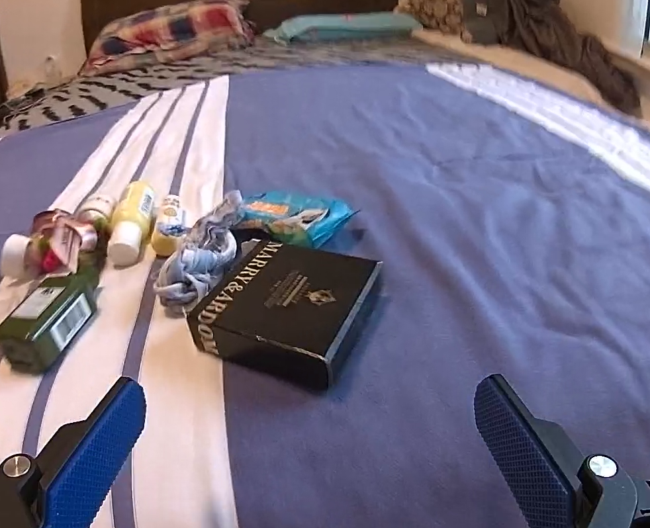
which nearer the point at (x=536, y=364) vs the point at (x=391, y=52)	The point at (x=536, y=364).
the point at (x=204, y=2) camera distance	130.2 centimeters.
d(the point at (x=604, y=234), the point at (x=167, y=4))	190.2 centimeters.
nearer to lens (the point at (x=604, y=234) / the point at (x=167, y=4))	The point at (x=604, y=234).
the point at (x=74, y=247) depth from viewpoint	23.7 centimeters.
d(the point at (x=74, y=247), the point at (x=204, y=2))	149.5 centimeters.
